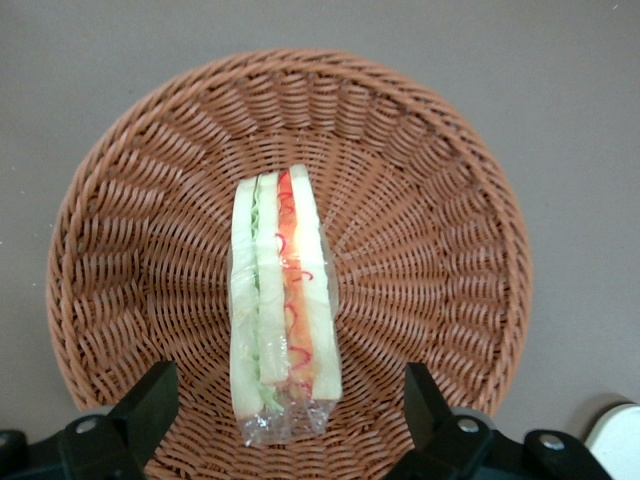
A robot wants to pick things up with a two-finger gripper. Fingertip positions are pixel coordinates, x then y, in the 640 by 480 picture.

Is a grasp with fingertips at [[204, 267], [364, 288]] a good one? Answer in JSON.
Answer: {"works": true}

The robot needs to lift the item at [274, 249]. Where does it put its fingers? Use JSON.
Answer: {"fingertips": [[207, 288], [356, 283]]}

